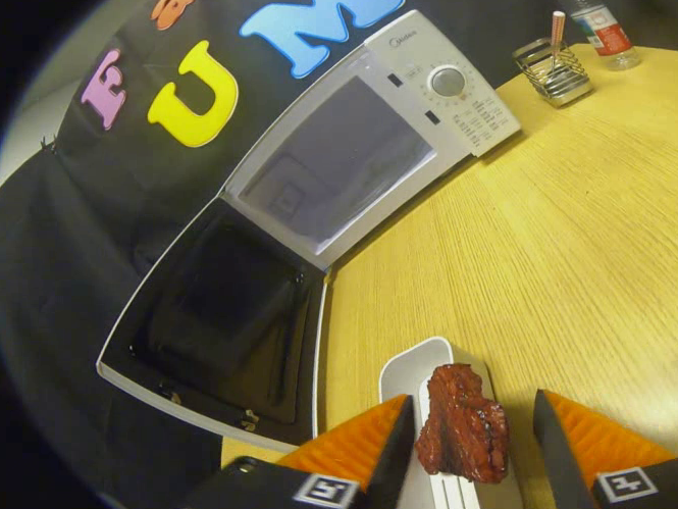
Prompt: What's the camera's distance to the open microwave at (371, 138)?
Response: 42.2 cm, roughly.

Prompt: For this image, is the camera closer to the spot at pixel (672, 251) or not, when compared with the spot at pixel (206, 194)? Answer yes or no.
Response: yes

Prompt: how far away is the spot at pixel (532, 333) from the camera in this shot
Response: Looks like 20.4 cm.

